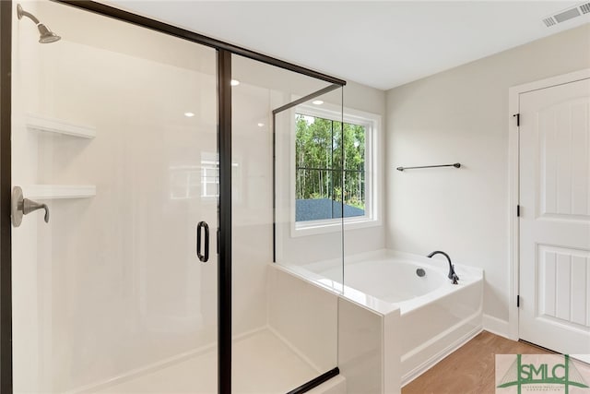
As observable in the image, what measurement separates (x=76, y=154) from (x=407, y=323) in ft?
7.45

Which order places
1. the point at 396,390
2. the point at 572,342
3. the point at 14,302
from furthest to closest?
the point at 572,342 → the point at 396,390 → the point at 14,302

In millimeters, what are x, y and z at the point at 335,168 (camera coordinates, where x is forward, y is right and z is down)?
(2496, 366, -261)

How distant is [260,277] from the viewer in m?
2.29

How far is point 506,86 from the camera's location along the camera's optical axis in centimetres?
224

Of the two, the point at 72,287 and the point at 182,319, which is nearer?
the point at 72,287

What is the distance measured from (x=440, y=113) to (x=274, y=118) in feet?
5.40

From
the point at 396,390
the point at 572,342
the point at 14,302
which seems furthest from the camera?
the point at 572,342

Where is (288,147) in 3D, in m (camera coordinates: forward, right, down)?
(2.40, -0.06, -0.44)

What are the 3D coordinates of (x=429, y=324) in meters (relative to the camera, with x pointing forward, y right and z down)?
(1.93, 0.95, 0.90)

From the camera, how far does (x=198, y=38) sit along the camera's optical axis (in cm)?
135

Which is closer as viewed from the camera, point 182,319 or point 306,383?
point 306,383

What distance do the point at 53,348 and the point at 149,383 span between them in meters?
0.60

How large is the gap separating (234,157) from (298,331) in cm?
138

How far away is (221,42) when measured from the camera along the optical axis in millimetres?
1445

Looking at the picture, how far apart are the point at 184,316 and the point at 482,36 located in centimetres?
299

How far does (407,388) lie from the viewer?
1.73m

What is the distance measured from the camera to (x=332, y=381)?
1.64m

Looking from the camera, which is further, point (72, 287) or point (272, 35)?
point (272, 35)

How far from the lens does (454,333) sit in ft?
6.89

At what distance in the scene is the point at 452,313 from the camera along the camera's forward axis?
6.86 ft

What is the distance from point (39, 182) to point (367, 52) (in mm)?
2392

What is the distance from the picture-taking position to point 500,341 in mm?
2180
